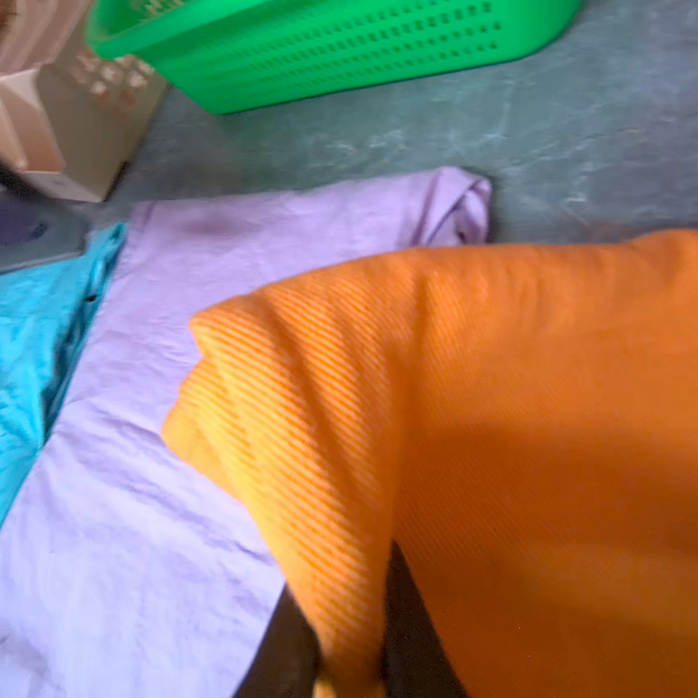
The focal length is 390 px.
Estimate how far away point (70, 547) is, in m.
0.234
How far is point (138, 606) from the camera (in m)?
0.200
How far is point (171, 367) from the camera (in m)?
0.251
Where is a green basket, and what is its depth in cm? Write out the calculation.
Pixel: (246, 54)
Endpoints: (101, 56), (522, 56)
Size in pixels = 522 − 101 = 421 px
Real size ≈ 29.5 cm
Depth = focal length × real size ÷ size in pixels = 390 × 29.5 ÷ 421 = 27.3 cm
